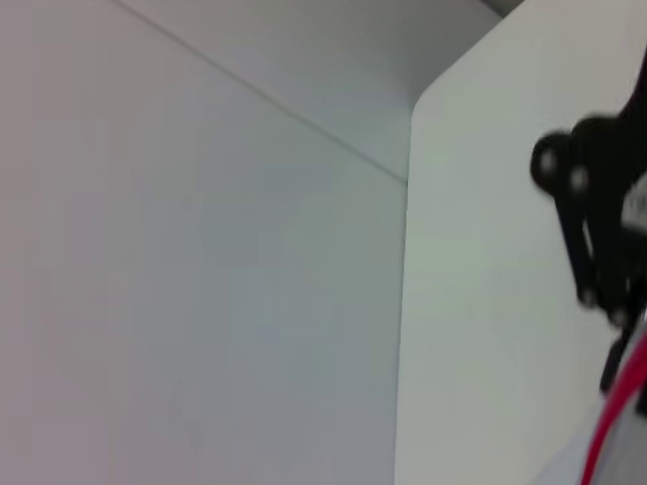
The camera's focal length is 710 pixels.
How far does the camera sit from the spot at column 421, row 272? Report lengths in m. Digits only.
0.555
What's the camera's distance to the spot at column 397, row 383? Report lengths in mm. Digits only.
540
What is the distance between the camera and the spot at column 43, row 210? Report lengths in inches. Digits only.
16.6
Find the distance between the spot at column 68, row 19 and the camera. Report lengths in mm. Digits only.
464
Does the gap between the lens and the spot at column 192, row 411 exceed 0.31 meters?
Yes
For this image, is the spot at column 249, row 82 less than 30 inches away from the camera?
Yes
